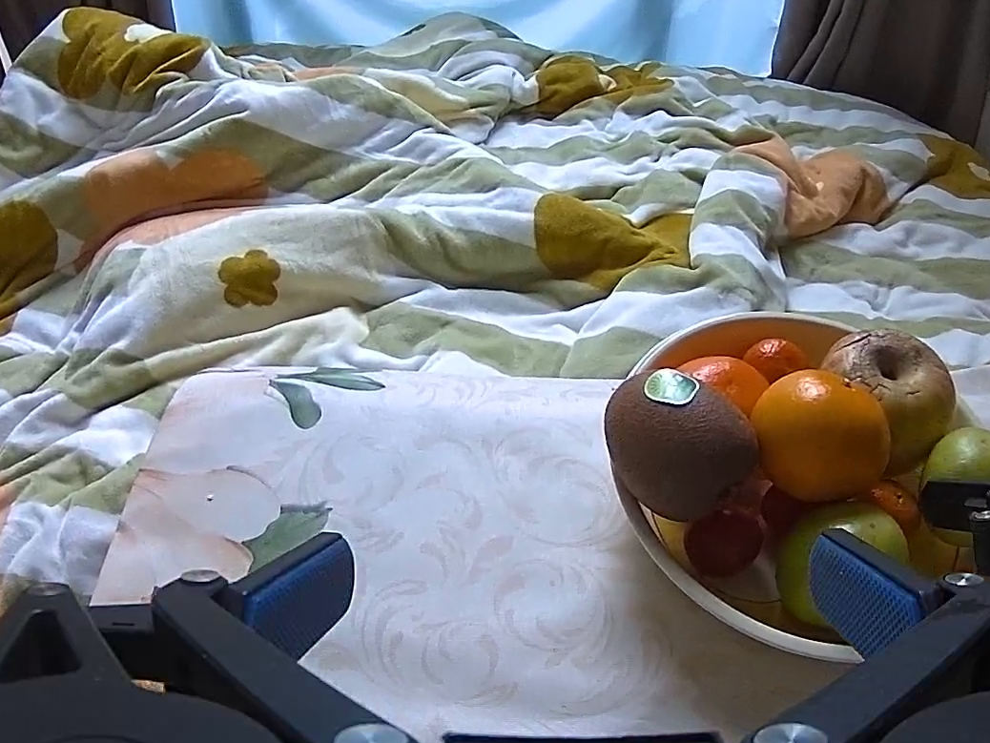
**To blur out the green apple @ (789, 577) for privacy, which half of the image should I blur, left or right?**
right

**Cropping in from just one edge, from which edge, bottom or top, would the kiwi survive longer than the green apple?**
bottom

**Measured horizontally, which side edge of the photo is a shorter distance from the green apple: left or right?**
right

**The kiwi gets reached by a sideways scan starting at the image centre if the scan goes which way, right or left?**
right

